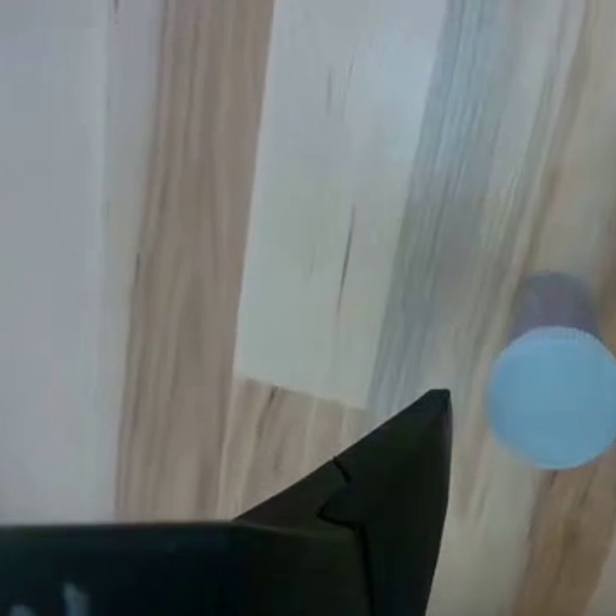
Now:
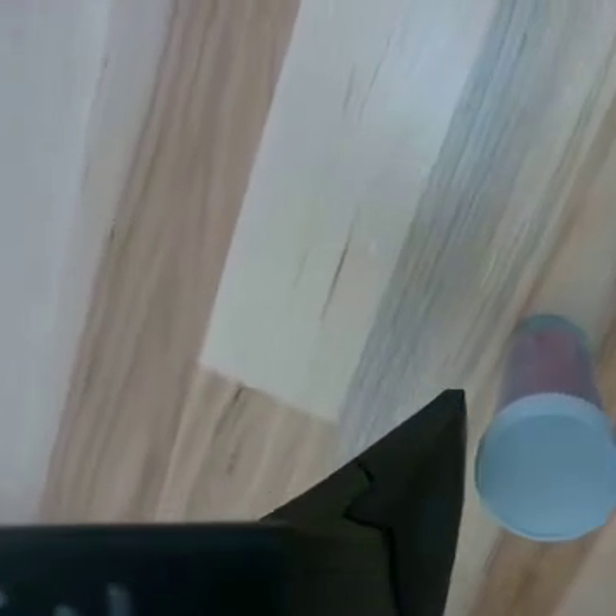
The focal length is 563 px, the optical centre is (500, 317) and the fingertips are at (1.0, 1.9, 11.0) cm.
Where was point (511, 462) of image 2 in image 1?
[518, 397]
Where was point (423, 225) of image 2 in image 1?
[416, 205]
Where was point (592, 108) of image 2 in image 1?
[555, 69]
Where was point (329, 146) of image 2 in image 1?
[319, 146]
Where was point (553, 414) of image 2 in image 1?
[557, 343]
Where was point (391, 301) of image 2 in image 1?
[398, 285]
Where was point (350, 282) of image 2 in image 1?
[357, 273]
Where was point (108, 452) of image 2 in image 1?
[165, 463]
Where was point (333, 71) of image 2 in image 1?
[312, 75]
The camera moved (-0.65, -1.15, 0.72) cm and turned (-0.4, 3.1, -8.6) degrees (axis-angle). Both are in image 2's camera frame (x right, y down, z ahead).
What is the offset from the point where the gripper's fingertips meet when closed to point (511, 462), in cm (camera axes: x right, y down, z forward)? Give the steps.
Same point in image 1: (518, 397)
Lens distortion: small
Without the rotation = (518, 397) rotated by (0.4, -3.1, 8.6) degrees = (476, 393)
Disparity in y = 393 - 462 = -69 px
Pixels from centre = 393 - 317 = 76 px
Depth = (focal length * move down - pixels from centre * move ahead) / disparity = (563 * (-1.15) - 76 * 0.72) / (-69) = (-647.45 - 54.72) / (-69) = -702.17 / (-69) = 10.2 cm
Right of the camera = (x - centre x) * depth / focal length = (511 - 500) * 10.2 / 563 = 0.2 cm
Down from the camera = (y - centre y) * depth / focal length = (462 - 317) * 10.2 / 563 = 2.6 cm
Offset = (right, down, depth) - fingertips = (0.2, 2.6, 10.2) - (1.0, 1.9, 11.0) = (-0.8, 0.7, -0.8) cm
If I closed now, would that point be between the fingertips? yes
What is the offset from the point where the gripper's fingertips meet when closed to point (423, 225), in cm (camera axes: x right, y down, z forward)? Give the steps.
Same point in image 1: (416, 205)
Lens distortion: small
Without the rotation = (416, 205) rotated by (0.4, -3.1, 8.6) degrees = (403, 186)
Disparity in y = 186 - 225 = -39 px
Pixels from centre = 186 - 317 = -131 px
Depth = (focal length * move down - pixels from centre * move ahead) / disparity = (563 * (-1.15) - (-131) * 0.72) / (-39) = (-647.45 - (-94.32)) / (-39) = -553.13 / (-39) = 14.2 cm
Right of the camera = (x - centre x) * depth / focal length = (423 - 500) * 14.2 / 563 = -1.9 cm
Down from the camera = (y - centre y) * depth / focal length = (225 - 317) * 14.2 / 563 = -2.3 cm
Offset = (right, down, depth) - fingertips = (-1.9, -2.3, 14.2) - (1.0, 1.9, 11.0) = (-2.9, -4.2, 3.2) cm
If I closed now, would that point be between the fingertips? no
